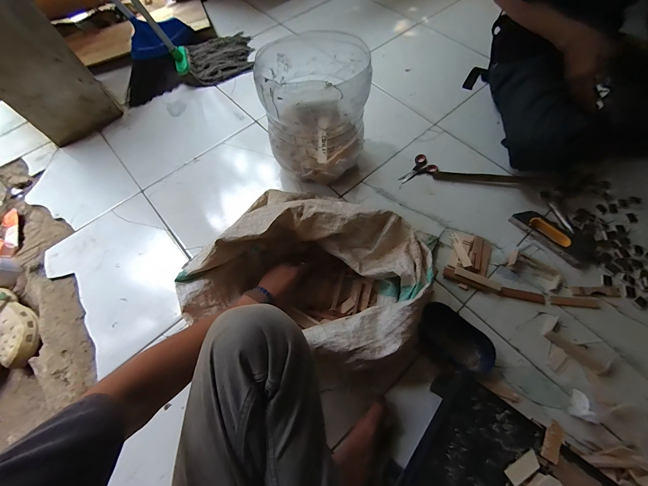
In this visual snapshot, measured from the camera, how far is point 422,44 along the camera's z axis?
3.288 ft

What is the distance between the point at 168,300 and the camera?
632mm

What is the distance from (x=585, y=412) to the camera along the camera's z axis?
492 mm

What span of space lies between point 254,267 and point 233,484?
0.361 m

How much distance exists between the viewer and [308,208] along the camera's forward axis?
0.514 m

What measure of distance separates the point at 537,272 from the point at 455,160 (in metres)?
0.354

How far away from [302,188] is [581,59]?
687mm

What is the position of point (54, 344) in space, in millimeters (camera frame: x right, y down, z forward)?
(-603, 227, 619)

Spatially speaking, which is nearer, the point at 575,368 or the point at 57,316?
the point at 575,368

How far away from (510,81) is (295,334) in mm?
909

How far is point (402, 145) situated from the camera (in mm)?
816

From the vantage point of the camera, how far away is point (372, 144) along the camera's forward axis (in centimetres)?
81.8

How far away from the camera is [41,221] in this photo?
769 mm

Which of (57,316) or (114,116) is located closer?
(57,316)

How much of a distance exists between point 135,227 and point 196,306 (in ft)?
1.248

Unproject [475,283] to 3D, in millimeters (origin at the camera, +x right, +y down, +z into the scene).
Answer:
(340, 92, 619)

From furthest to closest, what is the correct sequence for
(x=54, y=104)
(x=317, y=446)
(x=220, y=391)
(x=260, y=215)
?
1. (x=54, y=104)
2. (x=260, y=215)
3. (x=317, y=446)
4. (x=220, y=391)

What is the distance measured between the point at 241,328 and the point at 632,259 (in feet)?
2.783

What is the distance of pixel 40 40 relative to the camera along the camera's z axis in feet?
2.333

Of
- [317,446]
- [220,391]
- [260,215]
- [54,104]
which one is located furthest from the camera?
[54,104]

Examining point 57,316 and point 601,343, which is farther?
point 57,316

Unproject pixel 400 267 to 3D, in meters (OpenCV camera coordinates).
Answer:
(0.141, 0.044, 0.507)

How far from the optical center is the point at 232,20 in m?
1.116
